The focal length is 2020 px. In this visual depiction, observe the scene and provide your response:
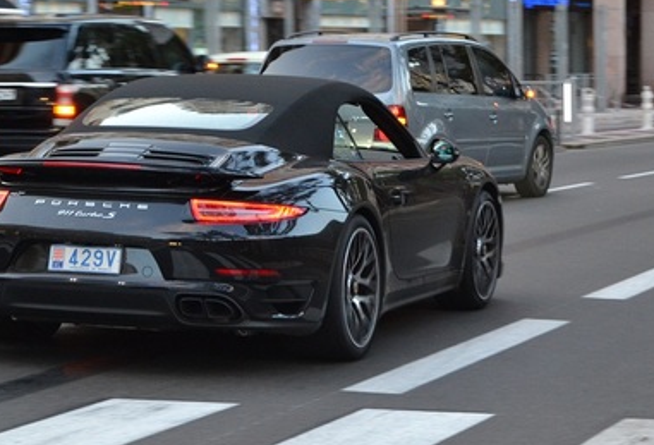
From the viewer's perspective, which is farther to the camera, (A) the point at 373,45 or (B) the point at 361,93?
(A) the point at 373,45

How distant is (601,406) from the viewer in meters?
8.37

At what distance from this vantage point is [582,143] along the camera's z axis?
36235 millimetres

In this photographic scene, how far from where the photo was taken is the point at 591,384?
8.98m

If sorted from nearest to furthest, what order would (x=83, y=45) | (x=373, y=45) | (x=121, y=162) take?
1. (x=121, y=162)
2. (x=373, y=45)
3. (x=83, y=45)

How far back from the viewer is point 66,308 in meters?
9.01

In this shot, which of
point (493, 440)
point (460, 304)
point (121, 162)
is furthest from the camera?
point (460, 304)

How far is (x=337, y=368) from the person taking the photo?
9301 millimetres

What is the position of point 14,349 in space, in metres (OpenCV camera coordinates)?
(-1.52, 0.62, 9.81)

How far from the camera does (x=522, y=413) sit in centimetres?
821

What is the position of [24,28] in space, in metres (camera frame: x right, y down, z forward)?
(-3.17, -2.03, 21.15)

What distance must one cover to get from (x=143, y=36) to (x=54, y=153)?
13442 mm

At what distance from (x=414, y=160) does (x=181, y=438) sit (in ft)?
11.5

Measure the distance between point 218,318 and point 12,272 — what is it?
1.00 m

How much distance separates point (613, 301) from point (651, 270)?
1851 mm

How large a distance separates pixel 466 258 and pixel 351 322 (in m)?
2.08

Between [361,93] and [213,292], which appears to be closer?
[213,292]

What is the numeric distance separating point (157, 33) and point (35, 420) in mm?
15414

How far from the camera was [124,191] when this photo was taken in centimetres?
901

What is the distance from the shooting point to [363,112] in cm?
1041

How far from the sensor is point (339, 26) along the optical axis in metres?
48.2

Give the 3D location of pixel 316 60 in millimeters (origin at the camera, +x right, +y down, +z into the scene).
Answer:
(-91, -1425, 17860)
